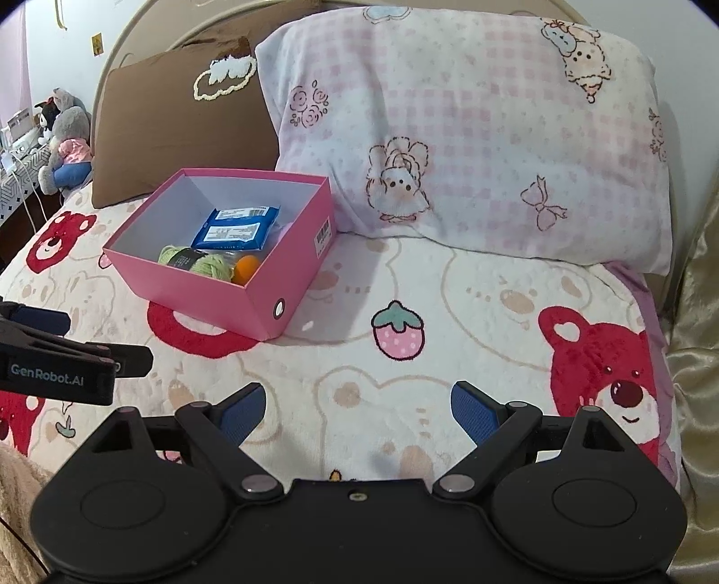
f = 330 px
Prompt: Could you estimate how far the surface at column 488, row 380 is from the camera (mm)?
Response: Looks like 335 millimetres.

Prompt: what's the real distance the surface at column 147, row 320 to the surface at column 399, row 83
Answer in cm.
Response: The distance is about 48.1 centimetres.

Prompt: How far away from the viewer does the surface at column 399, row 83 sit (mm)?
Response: Roughly 379 millimetres.

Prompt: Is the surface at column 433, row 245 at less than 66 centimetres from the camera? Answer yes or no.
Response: yes

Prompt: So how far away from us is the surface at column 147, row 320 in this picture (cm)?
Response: It's roughly 41.2 centimetres from the lens.

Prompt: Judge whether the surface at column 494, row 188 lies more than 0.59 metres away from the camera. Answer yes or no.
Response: no

